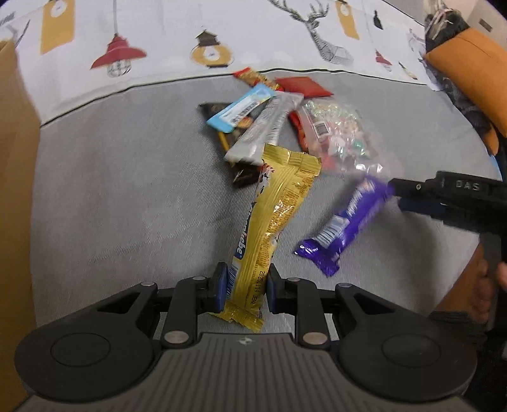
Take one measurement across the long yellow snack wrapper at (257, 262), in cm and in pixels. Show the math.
Physical size ≈ 10.5 cm
Opposite edges: (237, 323), (295, 151)
Size in pixels = √((295 - 237)² + (323 - 151)²) = 182 px
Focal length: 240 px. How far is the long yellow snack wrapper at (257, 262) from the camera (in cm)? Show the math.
Distance from the camera = focal length · physical size / size in pixels = 240 · 10.5 / 182 = 13.8 cm
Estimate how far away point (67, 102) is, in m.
0.208
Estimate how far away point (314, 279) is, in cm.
17.8
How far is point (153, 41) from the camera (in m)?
0.250
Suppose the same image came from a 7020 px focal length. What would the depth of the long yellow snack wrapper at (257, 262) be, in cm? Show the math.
Distance from the camera = focal length · physical size / size in pixels = 7020 · 10.5 / 182 = 405.0 cm
